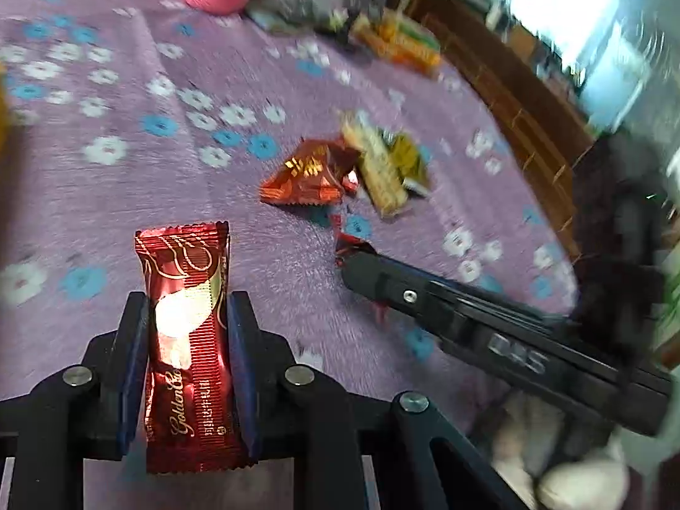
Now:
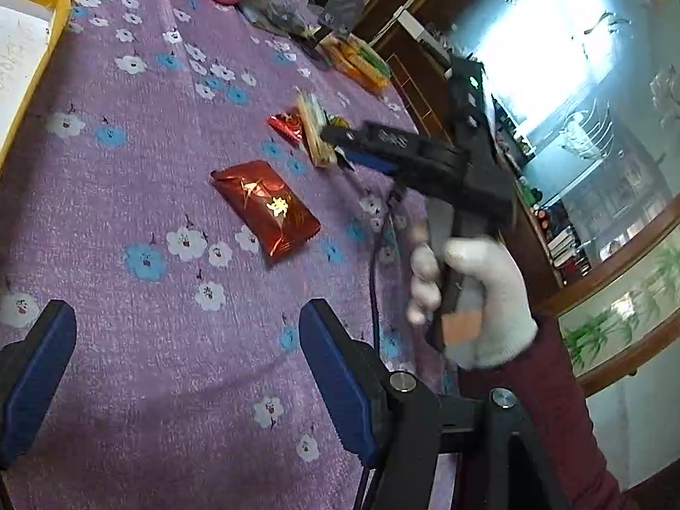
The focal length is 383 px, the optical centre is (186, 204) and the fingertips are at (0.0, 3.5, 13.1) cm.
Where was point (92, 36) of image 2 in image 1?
[50, 123]
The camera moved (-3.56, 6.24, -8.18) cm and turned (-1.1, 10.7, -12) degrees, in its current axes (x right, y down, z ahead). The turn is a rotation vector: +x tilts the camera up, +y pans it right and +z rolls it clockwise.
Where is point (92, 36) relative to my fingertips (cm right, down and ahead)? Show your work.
Match in image 1: (50, 123)
Lens distortion: noticeable, but triangulation still works here
Without the rotation = (50, 123) rotated by (1.1, -10.7, 12) degrees = (-14, 71)
Shift in x = -14 − 92 = -106 px
Pixels from centre = -14 − 186 = -200 px
Depth = (focal length × move right − pixels from centre × move ahead) ÷ shift = (383 × (-3.56) − (-200) × (-8.18)) ÷ (-106) = (-1363.48 − 1636) ÷ (-106) = -2999.48 ÷ (-106) = 28.3 cm
Right of the camera ≈ -7.7 cm
Down from the camera ≈ -13.6 cm
From the fingertips = (right, down, depth) − fingertips = (-7.7, -13.6, 28.3) − (0.0, 3.5, 13.1) = (-7.7, -17.1, 15.2) cm
Between the fingers? no
